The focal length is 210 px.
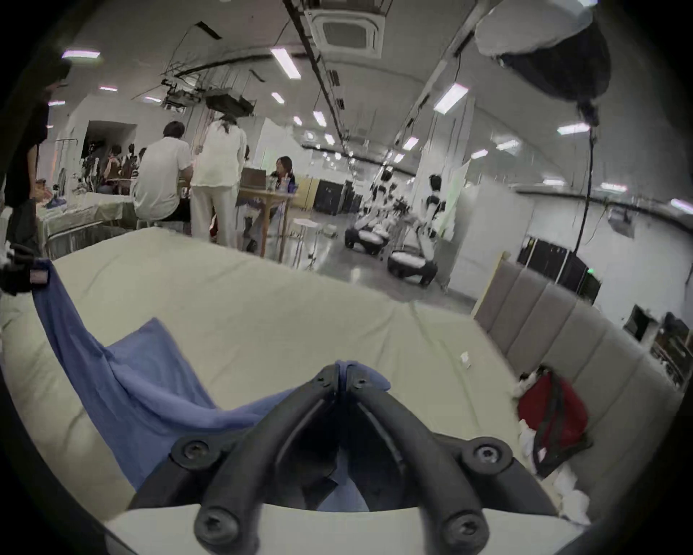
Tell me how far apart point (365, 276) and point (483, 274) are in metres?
1.79

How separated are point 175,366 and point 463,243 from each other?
3093mm

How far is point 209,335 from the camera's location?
40.3 centimetres

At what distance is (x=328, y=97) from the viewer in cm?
423.1

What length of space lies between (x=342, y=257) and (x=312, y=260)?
622 millimetres

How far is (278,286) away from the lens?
71.7cm

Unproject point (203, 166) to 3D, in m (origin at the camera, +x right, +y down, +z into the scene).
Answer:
(-0.996, -0.774, 1.060)

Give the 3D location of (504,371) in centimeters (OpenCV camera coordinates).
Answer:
(56.3, 33.2, 54.0)

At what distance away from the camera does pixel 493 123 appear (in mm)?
3978

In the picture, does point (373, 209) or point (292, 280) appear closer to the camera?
point (292, 280)

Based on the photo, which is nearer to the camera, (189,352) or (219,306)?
(189,352)

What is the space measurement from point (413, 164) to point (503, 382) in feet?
24.39

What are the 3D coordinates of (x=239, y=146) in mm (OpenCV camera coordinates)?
(-826, -1007, 1230)

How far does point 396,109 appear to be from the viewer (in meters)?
5.03

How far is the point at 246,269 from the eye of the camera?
76.5 cm

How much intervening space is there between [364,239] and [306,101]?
549.6 centimetres

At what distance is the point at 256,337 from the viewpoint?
0.46 m

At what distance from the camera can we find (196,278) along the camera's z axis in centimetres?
58.7

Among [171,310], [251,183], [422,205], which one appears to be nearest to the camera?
[171,310]

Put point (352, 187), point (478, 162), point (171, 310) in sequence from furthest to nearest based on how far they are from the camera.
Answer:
point (352, 187), point (478, 162), point (171, 310)

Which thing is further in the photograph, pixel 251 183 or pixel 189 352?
pixel 251 183

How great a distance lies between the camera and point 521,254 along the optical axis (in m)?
3.27

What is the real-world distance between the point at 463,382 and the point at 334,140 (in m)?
8.31
